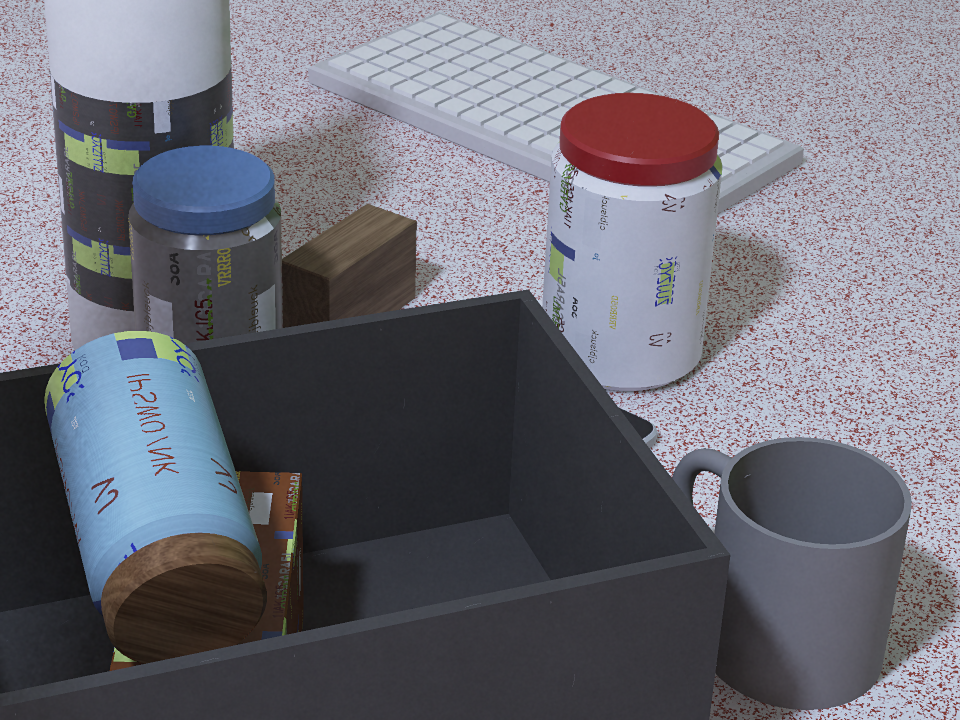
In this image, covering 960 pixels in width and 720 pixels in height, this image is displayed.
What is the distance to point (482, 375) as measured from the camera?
36.29 inches

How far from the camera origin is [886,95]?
1.387 metres

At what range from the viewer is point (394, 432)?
92.1 centimetres

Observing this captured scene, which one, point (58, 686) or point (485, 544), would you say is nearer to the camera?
point (58, 686)

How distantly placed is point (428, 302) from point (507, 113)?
0.696 feet

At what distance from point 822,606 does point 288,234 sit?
0.468m

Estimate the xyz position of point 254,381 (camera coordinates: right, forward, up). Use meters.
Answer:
(-0.096, 0.880, -0.009)

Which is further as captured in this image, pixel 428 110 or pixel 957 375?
pixel 428 110

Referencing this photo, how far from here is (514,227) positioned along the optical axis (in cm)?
121.2

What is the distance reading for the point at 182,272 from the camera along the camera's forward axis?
95.6cm

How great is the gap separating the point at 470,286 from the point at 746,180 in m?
0.202

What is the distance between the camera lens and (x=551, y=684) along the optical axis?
0.759m

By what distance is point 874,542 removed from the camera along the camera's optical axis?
32.51 inches

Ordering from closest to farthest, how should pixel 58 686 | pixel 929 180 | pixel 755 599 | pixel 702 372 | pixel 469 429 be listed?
pixel 58 686 < pixel 755 599 < pixel 469 429 < pixel 702 372 < pixel 929 180

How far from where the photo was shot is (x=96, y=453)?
2.482 ft

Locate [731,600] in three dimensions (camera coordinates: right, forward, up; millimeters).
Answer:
(104, 858, -99)

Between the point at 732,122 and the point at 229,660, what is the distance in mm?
699
